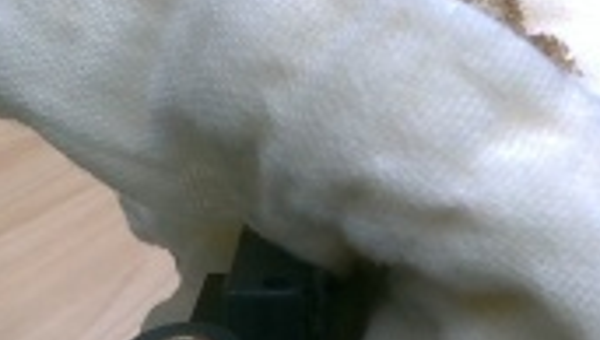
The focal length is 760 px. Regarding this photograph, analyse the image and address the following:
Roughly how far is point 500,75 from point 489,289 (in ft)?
0.063

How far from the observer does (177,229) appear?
0.320 ft

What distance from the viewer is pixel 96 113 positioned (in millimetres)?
87

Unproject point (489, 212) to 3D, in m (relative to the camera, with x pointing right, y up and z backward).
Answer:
(0.017, -0.004, -0.065)

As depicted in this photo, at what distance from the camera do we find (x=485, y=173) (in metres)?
0.066

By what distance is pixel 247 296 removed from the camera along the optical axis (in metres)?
0.080

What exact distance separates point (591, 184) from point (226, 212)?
44mm

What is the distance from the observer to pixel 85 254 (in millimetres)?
362

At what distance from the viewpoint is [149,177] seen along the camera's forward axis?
0.090 m

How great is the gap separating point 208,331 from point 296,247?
14mm

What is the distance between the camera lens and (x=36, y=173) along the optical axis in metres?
0.394

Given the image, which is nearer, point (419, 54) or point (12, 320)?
point (419, 54)

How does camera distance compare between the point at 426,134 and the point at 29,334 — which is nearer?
the point at 426,134

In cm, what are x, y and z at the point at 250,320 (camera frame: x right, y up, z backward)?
(-0.5, -1.6, -8.0)

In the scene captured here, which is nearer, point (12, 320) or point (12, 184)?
point (12, 320)

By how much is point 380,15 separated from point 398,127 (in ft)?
0.035

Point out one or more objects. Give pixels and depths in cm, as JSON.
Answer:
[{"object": "cloth", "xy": [405, 226], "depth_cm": 7.0}]

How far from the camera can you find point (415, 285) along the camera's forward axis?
0.075 m
